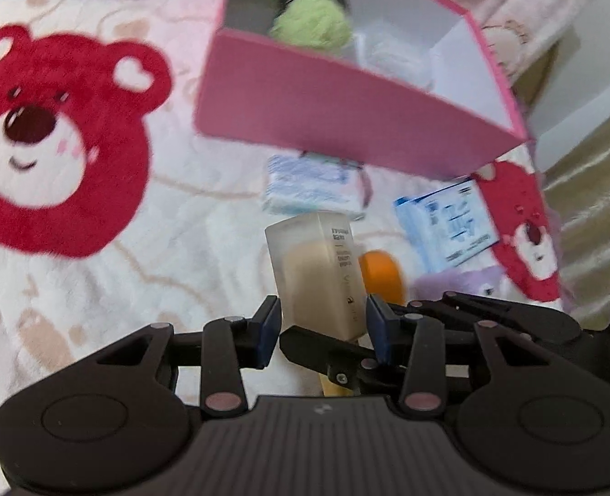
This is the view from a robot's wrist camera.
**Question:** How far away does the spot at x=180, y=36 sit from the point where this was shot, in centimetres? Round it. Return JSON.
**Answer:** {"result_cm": 27}

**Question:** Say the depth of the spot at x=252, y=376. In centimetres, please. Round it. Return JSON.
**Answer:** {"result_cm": 21}

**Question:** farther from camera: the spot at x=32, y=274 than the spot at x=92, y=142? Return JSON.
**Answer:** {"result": false}

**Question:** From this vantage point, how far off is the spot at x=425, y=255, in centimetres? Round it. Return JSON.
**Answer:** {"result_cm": 31}

